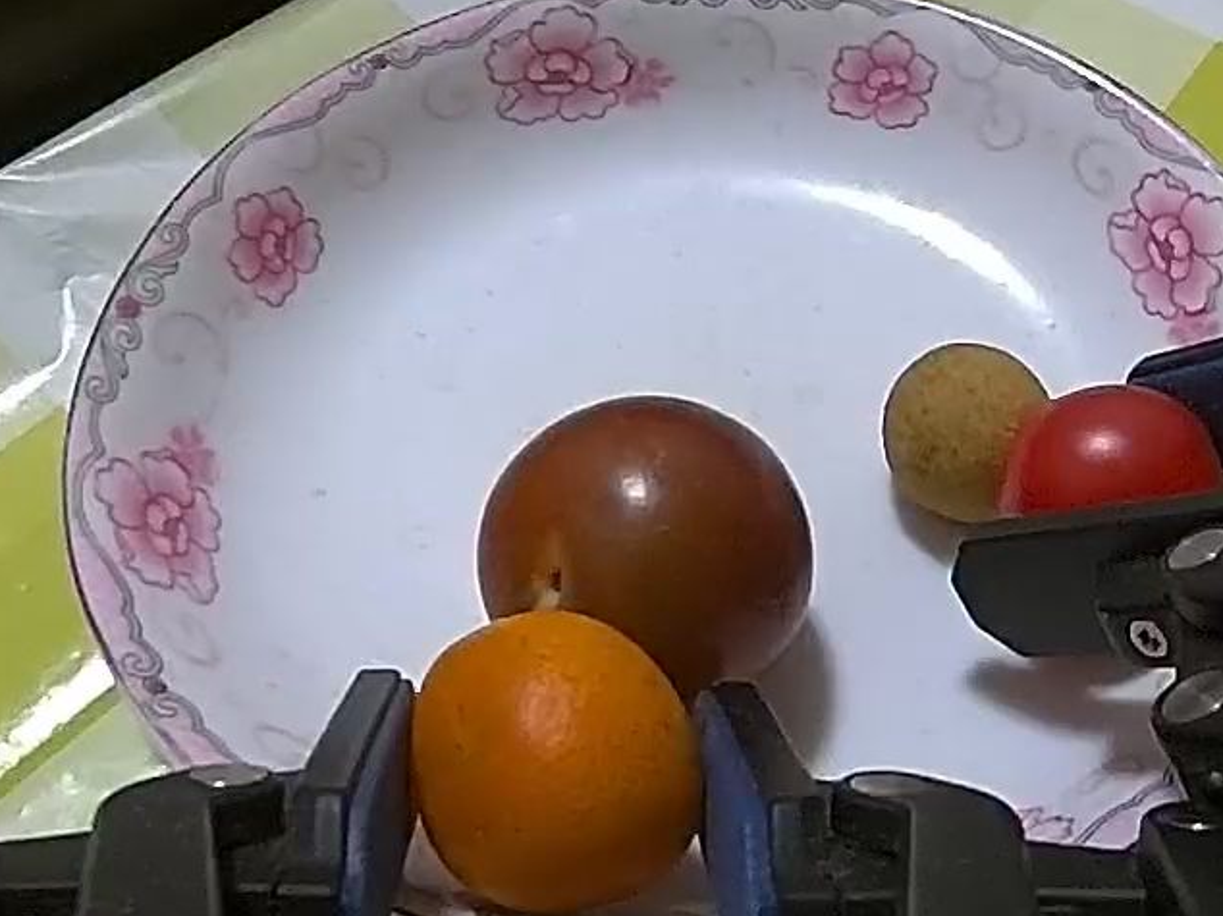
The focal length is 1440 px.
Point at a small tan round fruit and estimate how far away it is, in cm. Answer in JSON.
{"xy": [963, 427], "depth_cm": 19.0}
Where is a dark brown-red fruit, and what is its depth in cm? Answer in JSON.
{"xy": [641, 537], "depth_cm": 16.5}
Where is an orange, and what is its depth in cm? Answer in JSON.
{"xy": [552, 785], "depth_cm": 13.3}
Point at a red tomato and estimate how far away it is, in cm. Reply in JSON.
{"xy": [1110, 450], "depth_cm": 16.8}
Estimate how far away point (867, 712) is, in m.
0.18
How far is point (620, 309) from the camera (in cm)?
23.7
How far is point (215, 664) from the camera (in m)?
0.18
